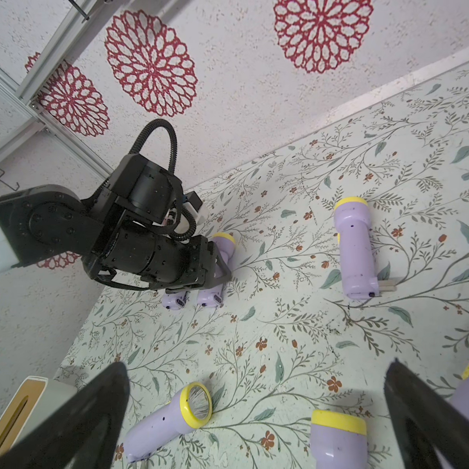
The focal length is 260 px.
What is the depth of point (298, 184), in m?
0.503
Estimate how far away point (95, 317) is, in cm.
65.6
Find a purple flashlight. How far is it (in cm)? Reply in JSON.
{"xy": [215, 297], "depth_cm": 42.0}
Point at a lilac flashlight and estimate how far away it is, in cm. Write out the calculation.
Position in the image: (183, 416)
Edge pixels: (124, 452), (209, 396)
Size in the image = sqrt((209 - 124)^2 + (452 - 396)^2) = 102 px
Real size: about 12.2 cm
Distance = focal length * real size / size in the image = 260 * 12.2 / 102 = 31.1 cm
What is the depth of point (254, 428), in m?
0.288
